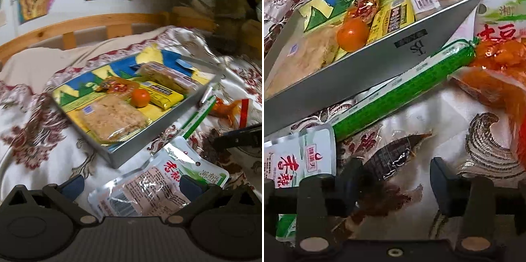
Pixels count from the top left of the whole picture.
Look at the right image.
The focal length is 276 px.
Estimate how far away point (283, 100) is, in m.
0.219
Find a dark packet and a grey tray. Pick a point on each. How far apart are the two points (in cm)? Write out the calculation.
Dark packet: pixel (396, 158), depth ≈ 16.4 cm
Grey tray: pixel (429, 44), depth ≈ 18.6 cm
Offset in the image plane ≈ 7.7 cm
Depth offset = 18.6 - 16.4 = 2.2 cm
Straight-line distance = sqrt(offset in the image plane^2 + depth offset^2) = sqrt(7.7^2 + 2.2^2) = 8.0 cm
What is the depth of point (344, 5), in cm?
38.4
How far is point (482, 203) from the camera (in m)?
0.076
